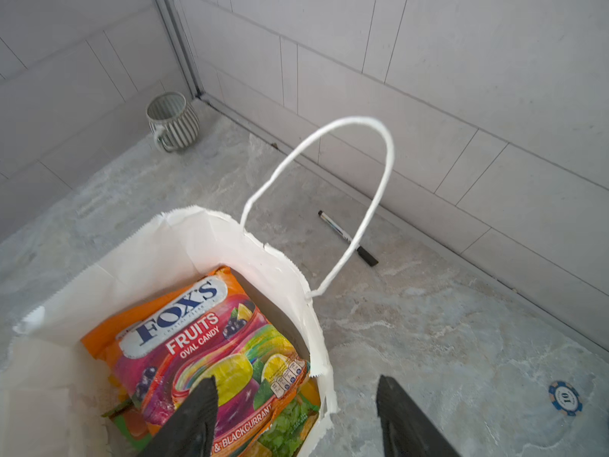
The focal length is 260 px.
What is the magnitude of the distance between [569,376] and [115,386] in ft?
1.930

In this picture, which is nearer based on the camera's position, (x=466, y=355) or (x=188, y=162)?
(x=466, y=355)

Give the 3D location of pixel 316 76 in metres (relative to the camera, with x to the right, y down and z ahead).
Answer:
(0.019, -0.234, 0.445)

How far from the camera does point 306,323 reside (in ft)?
0.610

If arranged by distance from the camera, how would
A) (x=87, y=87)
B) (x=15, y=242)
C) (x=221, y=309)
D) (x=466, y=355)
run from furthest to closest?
(x=87, y=87) → (x=15, y=242) → (x=466, y=355) → (x=221, y=309)

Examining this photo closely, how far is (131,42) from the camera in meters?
0.558

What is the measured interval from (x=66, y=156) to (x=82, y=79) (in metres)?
0.158

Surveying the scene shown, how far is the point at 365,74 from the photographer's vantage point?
1.284ft

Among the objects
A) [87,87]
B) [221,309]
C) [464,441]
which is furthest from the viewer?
[87,87]

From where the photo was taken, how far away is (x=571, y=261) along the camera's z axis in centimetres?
36.7

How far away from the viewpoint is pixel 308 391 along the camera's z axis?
9.18 inches

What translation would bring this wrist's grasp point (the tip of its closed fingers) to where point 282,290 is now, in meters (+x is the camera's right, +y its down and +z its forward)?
(-0.016, -0.003, 0.141)

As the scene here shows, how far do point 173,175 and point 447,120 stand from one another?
1.682 feet

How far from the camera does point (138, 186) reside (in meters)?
0.537

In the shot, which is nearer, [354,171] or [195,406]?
[195,406]

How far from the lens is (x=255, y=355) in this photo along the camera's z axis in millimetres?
222

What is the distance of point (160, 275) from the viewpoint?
0.756 ft

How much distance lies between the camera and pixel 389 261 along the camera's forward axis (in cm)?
46.0

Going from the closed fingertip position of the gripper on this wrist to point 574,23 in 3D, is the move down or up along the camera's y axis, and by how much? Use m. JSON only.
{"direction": "up", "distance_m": 0.219}

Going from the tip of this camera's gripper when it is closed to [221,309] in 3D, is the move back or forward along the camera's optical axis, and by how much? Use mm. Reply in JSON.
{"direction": "forward", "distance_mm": 144}

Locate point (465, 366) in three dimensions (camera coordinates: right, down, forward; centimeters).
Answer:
(24.1, 19.4, 38.2)

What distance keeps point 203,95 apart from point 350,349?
0.695m

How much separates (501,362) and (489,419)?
0.258ft

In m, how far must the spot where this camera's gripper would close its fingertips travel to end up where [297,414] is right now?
0.166

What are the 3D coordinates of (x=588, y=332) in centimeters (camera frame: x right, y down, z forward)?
(44.9, 15.4, 41.5)

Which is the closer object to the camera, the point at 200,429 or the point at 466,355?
the point at 200,429

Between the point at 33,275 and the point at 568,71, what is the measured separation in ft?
2.602
